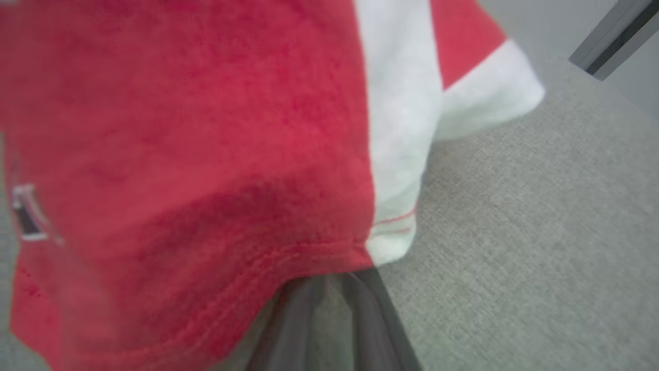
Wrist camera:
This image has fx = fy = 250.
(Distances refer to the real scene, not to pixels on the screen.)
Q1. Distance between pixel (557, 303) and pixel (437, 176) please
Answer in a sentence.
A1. The segment joining pixel (557, 303) and pixel (437, 176) has a length of 2.4 in.

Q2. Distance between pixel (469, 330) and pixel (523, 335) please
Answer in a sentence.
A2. The segment joining pixel (469, 330) and pixel (523, 335) has a length of 0.7 in.

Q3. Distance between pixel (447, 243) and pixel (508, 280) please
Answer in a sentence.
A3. The segment joining pixel (447, 243) and pixel (508, 280) has a length of 1.0 in.

